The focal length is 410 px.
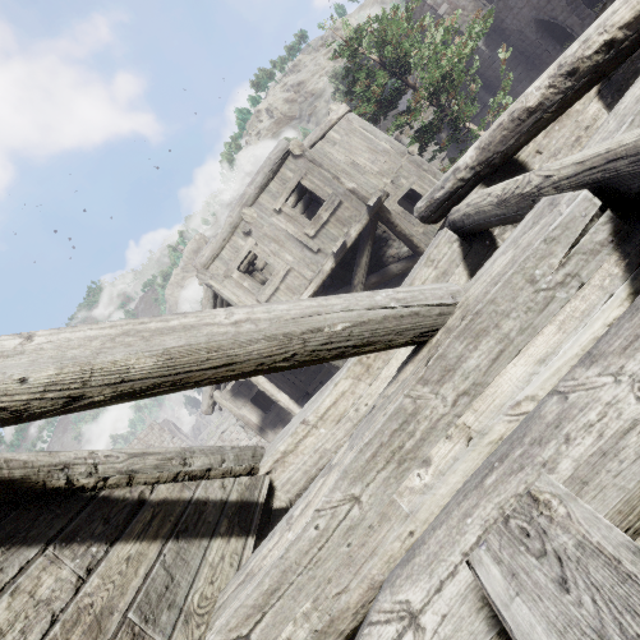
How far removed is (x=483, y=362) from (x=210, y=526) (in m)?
3.05

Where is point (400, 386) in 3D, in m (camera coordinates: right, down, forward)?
(0.58, 0.47, 2.96)

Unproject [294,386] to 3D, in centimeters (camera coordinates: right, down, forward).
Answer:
(-105, 271, 1698)

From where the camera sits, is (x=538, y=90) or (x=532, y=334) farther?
(x=538, y=90)

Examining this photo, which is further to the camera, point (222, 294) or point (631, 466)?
point (222, 294)

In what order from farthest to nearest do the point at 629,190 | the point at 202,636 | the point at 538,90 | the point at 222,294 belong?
the point at 222,294 > the point at 538,90 > the point at 202,636 > the point at 629,190

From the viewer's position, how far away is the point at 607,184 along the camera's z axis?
2548 millimetres

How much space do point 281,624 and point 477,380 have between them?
7.31 ft

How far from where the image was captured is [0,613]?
2396 mm

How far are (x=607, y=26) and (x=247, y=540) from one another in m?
5.83

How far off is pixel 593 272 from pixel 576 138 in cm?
340

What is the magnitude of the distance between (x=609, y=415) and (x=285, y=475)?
4903 millimetres

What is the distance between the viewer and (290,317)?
2522 mm

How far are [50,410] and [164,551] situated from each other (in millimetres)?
2035

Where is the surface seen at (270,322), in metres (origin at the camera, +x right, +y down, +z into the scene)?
(-0.30, 0.01, 2.46)

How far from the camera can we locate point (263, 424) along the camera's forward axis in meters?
17.3

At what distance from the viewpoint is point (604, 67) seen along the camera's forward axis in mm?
3668

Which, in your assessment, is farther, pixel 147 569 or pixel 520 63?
pixel 520 63

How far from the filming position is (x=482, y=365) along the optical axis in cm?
276

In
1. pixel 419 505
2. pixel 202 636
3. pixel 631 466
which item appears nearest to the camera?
pixel 631 466

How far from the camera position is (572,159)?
9.61 ft

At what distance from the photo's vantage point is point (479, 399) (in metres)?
2.77

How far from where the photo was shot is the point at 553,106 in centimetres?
408
